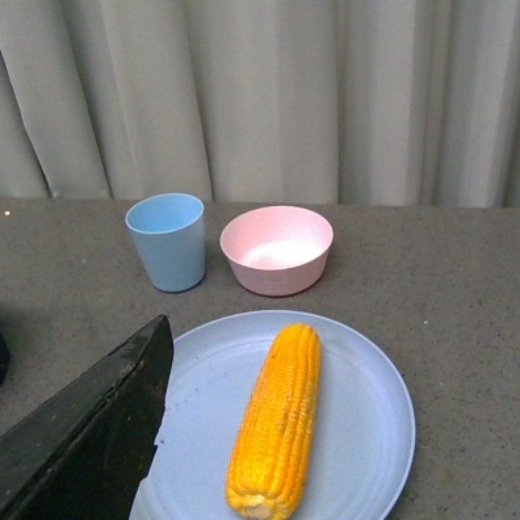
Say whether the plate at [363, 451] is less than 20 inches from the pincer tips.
yes

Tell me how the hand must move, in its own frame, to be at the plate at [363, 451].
right by 0.5 inches, down by 10.6 inches, forward by 6.4 inches

